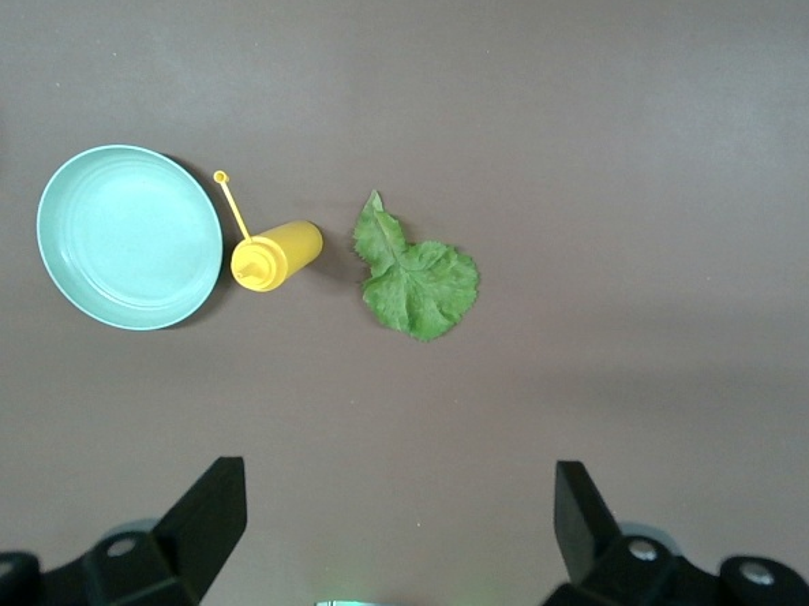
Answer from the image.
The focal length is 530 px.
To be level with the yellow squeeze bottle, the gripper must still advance 27.6 cm.
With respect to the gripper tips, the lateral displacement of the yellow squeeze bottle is 13.0 cm to the left.
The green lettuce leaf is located 41.6 cm from the end effector's fingertips.
